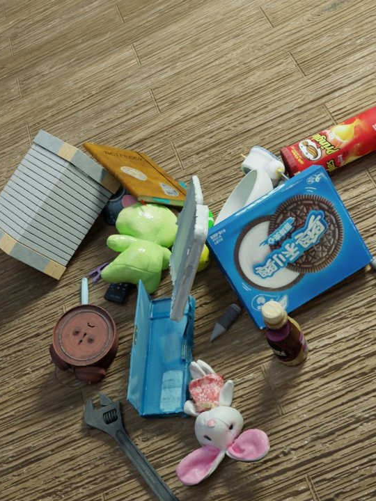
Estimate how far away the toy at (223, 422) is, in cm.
104.6
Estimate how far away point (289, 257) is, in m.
1.083
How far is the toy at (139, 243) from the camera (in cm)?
124.6
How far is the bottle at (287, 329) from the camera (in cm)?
103.8
